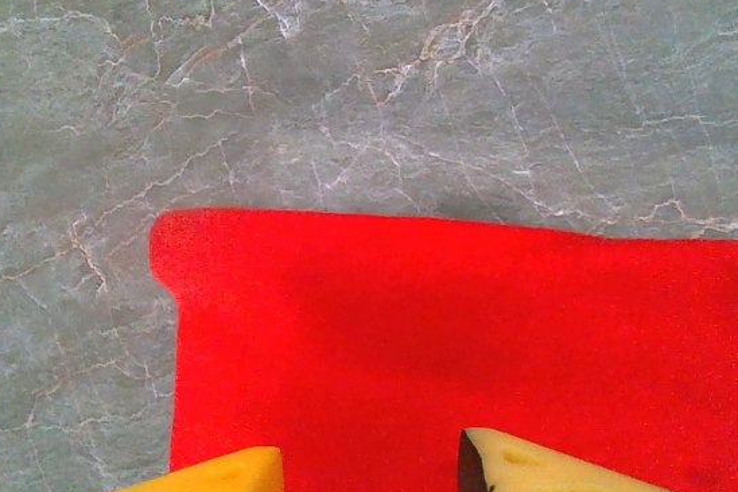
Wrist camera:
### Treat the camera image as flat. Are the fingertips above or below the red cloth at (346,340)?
Below

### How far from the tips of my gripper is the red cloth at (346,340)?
About 4.3 cm

